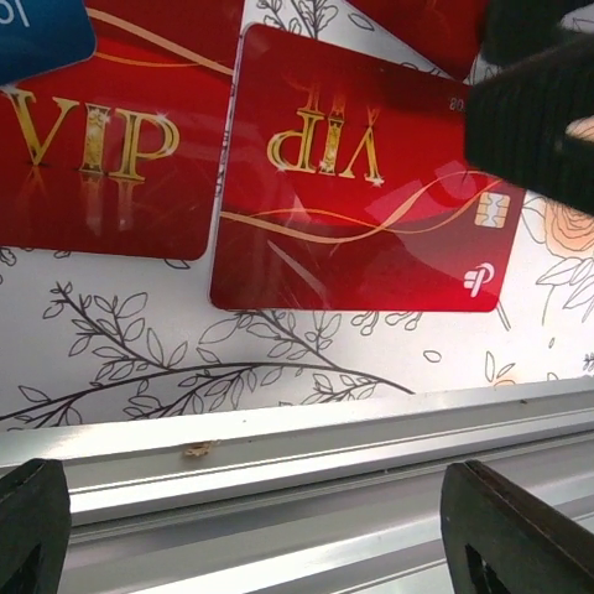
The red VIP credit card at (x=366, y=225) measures 5 cm across.
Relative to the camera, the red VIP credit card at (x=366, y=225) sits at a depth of 12 cm.
